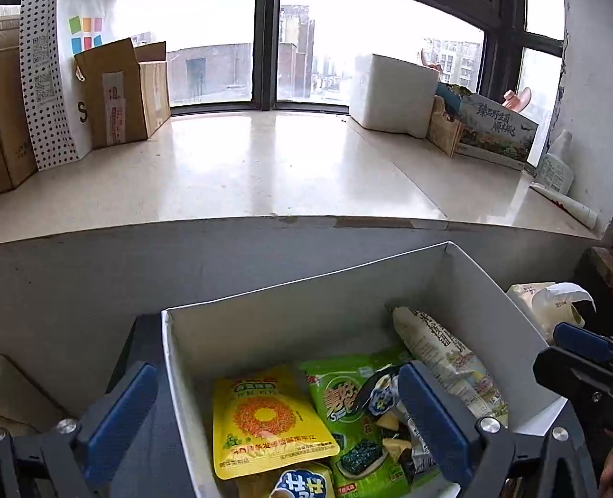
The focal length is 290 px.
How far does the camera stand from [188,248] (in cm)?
27.5

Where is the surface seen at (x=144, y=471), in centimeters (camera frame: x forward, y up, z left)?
(17.3, -19.7, 14.2)

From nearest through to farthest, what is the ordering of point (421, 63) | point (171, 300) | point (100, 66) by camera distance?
point (171, 300), point (100, 66), point (421, 63)

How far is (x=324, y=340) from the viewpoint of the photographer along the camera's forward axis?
280 millimetres

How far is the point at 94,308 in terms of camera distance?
29.5cm

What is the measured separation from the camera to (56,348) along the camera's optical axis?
1.081ft

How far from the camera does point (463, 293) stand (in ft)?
0.932

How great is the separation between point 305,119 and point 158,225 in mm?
487

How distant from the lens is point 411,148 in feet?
1.806

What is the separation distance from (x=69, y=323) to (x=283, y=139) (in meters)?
0.453

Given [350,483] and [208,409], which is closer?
[350,483]

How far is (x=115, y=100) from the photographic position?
41.3cm

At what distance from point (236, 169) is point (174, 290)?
6.78 inches

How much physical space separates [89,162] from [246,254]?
37.1 cm

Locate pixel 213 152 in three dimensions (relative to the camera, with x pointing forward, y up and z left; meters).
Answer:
(0.414, 0.151, 0.139)

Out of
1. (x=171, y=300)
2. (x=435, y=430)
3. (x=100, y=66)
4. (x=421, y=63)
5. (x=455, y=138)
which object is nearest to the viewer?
(x=435, y=430)

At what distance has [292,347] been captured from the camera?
0.865 feet

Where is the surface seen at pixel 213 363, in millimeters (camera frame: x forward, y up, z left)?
(232, -99, 81)

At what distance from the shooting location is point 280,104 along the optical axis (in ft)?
2.373

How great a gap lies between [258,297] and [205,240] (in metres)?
0.099

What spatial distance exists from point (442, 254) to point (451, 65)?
804 millimetres

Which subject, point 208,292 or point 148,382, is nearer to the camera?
point 148,382

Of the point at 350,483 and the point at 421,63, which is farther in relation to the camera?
the point at 421,63
